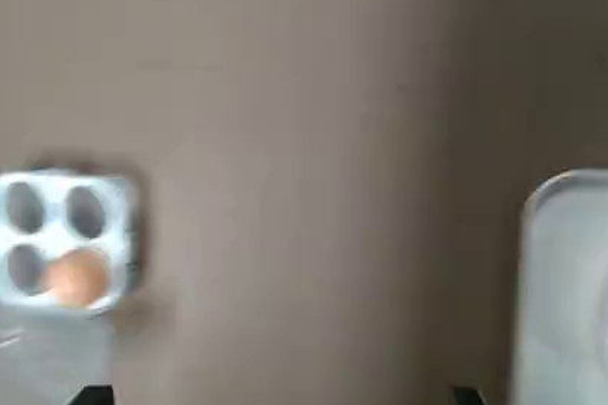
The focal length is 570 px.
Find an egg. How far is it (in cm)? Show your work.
Position in the image: (75, 276)
Edge pixels: (54, 296), (105, 258)
Size in pixels = sqrt((105 - 54)^2 + (296 - 258)^2) = 64 px
True size: about 4.2 cm
Distance from the camera = focal length * true size / size in pixels = 570 * 4.2 / 64 = 37.4 cm
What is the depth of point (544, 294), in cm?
41.2
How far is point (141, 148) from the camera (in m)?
0.429
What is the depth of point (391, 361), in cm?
43.3
